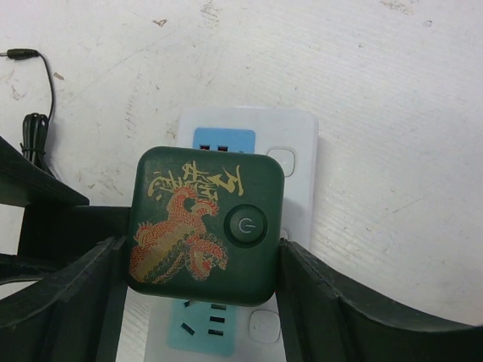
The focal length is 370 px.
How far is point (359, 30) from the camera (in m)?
0.228
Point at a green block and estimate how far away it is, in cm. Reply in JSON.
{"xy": [205, 222], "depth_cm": 13.2}
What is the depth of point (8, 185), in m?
0.140
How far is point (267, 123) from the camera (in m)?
0.198
